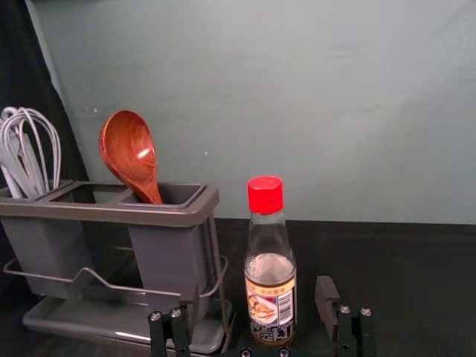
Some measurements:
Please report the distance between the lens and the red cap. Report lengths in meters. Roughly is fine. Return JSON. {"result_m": 0.23}
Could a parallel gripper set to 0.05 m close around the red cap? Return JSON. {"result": true}
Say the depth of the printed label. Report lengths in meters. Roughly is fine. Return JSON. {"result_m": 0.25}
